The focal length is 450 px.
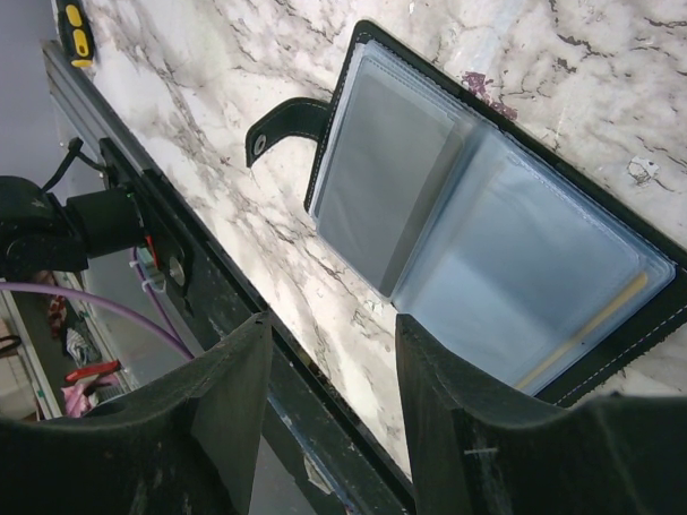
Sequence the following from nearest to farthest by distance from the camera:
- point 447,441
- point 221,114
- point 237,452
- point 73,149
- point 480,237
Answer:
point 447,441, point 237,452, point 480,237, point 221,114, point 73,149

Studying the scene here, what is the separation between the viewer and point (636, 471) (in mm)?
29

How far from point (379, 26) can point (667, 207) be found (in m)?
0.12

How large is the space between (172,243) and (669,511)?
43.3 cm

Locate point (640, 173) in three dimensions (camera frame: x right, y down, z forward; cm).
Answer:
(8.6, -2.4, 12.7)

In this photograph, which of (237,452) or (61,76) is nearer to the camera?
(237,452)

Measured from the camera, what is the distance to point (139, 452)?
2.24 inches

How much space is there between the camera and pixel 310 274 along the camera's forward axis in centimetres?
27.4

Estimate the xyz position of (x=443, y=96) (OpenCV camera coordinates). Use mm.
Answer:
(36, -58, 160)

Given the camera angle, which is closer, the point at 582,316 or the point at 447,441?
the point at 447,441

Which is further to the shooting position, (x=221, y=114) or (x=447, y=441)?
(x=221, y=114)

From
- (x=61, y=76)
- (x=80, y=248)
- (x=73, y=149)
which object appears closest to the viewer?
(x=80, y=248)

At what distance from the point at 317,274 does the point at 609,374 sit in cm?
16.4

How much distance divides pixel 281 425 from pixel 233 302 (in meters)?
0.11

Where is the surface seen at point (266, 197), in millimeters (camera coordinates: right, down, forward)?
(-49, -38, 283)

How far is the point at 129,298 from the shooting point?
2.105 feet

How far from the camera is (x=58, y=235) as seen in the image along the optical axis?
1.274ft

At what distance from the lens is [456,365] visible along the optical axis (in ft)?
0.31

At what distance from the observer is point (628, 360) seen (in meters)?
0.14

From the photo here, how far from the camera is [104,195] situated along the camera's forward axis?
433mm

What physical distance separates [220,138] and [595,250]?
24.9cm

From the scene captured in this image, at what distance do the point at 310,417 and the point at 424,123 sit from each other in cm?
24.9

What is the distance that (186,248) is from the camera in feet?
1.34
